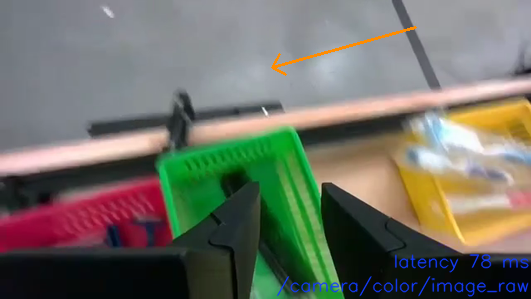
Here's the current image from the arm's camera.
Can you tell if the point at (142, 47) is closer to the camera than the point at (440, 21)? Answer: Yes
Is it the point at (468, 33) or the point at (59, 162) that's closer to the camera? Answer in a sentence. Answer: From the camera's viewpoint, the closer of the point at (468, 33) and the point at (59, 162) is the point at (59, 162).
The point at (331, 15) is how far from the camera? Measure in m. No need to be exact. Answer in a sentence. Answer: The depth of the point at (331, 15) is 1.5 metres.
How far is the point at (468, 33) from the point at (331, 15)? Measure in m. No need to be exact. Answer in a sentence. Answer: A straight line from the point at (468, 33) to the point at (331, 15) would be 0.9 metres long.
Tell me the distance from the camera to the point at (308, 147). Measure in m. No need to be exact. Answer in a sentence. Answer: In this image, the depth of the point at (308, 147) is roughly 0.3 metres.
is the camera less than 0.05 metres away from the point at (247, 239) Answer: No
